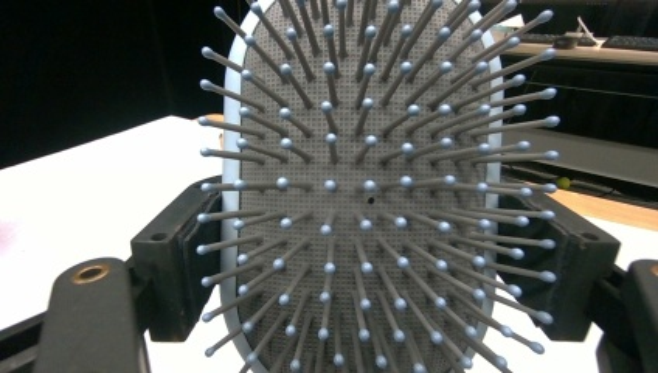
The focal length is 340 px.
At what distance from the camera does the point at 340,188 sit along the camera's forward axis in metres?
0.08

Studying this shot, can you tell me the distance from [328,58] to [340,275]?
2.07 inches

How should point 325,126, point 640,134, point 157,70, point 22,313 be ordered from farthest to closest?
point 640,134
point 157,70
point 22,313
point 325,126

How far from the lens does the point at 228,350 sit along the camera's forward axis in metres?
0.22

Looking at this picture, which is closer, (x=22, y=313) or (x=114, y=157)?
(x=22, y=313)

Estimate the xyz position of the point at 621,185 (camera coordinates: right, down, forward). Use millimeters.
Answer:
(1435, -3, 1639)

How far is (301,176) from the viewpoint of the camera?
8.2cm

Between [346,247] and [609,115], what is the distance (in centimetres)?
175.8

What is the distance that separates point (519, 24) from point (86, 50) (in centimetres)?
135.3

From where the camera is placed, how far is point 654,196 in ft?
5.18

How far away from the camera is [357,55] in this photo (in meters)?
0.08

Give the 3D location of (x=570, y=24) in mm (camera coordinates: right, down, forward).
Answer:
(970, -650, 1342)

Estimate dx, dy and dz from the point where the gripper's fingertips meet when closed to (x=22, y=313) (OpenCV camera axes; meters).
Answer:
(-0.228, 0.084, 0.129)

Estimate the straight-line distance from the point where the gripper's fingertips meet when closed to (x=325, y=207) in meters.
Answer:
0.03

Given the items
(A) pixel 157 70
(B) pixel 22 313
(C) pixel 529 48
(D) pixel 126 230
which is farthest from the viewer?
(A) pixel 157 70

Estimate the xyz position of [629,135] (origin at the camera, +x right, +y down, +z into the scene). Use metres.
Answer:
(1.231, -0.206, 1.371)

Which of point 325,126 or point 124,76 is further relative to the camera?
point 124,76

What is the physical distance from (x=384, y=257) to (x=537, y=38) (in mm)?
1431

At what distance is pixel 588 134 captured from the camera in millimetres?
1437

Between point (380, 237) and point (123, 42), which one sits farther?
point (123, 42)

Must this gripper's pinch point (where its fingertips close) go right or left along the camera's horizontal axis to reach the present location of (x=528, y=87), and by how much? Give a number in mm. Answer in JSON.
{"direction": "right", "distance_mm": 873}

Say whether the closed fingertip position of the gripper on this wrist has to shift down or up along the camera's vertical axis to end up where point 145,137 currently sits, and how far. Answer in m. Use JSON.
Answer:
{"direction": "up", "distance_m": 0.084}

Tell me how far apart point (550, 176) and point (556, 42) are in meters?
0.98

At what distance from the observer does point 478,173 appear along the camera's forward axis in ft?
0.27

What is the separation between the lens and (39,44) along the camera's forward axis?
91.2 centimetres

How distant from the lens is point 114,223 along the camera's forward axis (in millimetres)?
336

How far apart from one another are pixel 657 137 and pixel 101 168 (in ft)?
6.01
